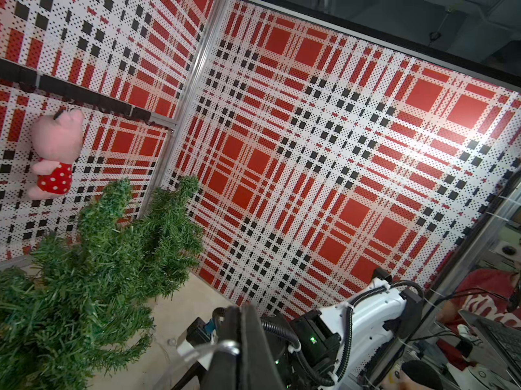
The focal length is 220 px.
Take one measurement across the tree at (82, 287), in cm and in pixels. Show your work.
Real size ≈ 24.1 cm
Edges: (44, 237), (137, 359)
Apparent size = √((137 − 44)² + (359 − 237)²) = 153 px
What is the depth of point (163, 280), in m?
0.500
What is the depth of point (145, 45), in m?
0.630
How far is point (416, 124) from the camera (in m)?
0.645
